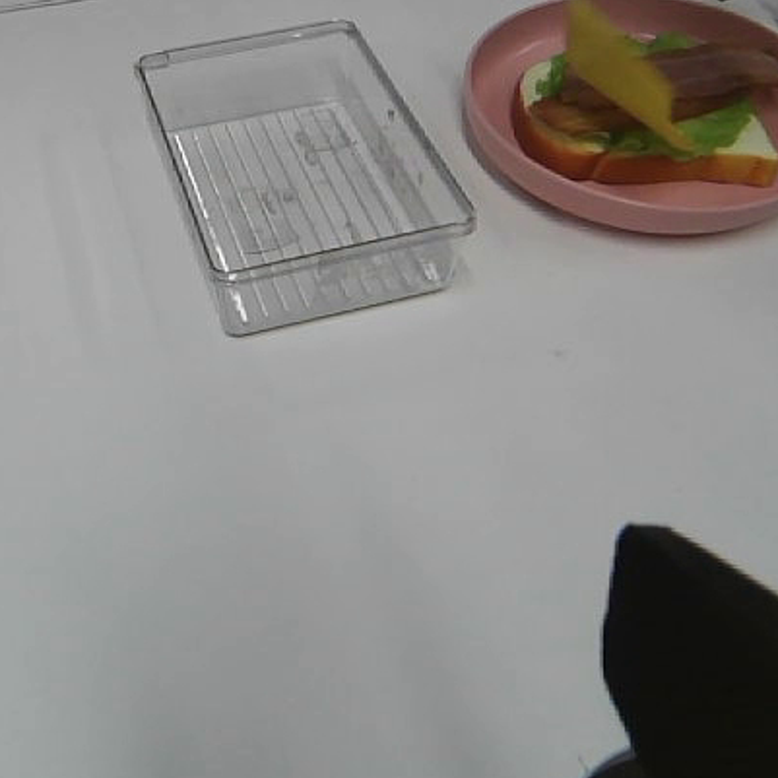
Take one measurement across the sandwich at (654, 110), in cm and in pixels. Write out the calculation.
Physical span ≈ 14.3 cm
Endpoints: (524, 74), (773, 143)
Apparent span = √((773 - 524)² + (143 - 74)²) = 258 px
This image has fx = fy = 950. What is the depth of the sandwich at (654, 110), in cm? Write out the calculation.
Depth = focal length × physical span / apparent span = 950 × 14.3 / 258 = 52.7 cm
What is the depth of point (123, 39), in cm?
65.2
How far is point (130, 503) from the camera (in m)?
0.413
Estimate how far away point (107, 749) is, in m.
0.346
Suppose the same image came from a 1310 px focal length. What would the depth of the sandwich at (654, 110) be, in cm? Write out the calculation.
Depth = focal length × physical span / apparent span = 1310 × 14.3 / 258 = 72.6 cm
